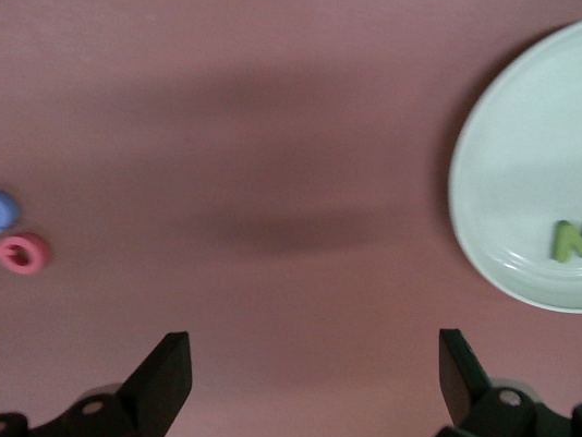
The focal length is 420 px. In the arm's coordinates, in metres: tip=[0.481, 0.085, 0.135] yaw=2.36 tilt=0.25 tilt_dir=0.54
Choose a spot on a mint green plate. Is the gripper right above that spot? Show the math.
Mint green plate: at (569, 138)
Spot straight below the gripper: (337, 199)
Gap right in the picture ≈ 0.151 m
Gap up in the picture ≈ 0.045 m
Picture right, in the arm's axes = (cos(yaw), sin(yaw)) = (cos(2.36), sin(2.36)) = (-0.710, 0.704)
Picture up, in the arm's axes = (-sin(yaw), cos(yaw)) = (-0.704, -0.710)
Move = gap right × picture right + gap up × picture up = 0.151 × (-0.710, 0.704) + 0.045 × (-0.704, -0.710) = (-0.139, 0.074) m
Target = tip + move = (0.481, 0.085) + (-0.139, 0.074) = (0.342, 0.159) m
Distance to move = √((-0.139)² + 0.074²) = 0.157 m
Lined up (within 0.02 m)? 0.157 ≥ 0.02, so no
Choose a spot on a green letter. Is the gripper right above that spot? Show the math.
Green letter: at (569, 239)
Spot straight below the gripper: (337, 199)
Gap right in the picture ≈ 0.160 m
Gap up in the picture ≈ -0.023 m
Picture right, in the arm's axes = (cos(yaw), sin(yaw)) = (cos(2.36), sin(2.36)) = (-0.710, 0.704)
Picture up, in the arm's axes = (-sin(yaw), cos(yaw)) = (-0.704, -0.710)
Move = gap right × picture right + gap up × picture up = 0.160 × (-0.710, 0.704) + (-0.023) × (-0.704, -0.710) = (-0.097, 0.129) m
Target = tip + move = (0.481, 0.085) + (-0.097, 0.129) = (0.384, 0.214) m
Distance to move = √((-0.097)² + 0.129²) = 0.161 m
Lined up (within 0.02 m)? 0.161 ≥ 0.02, so no
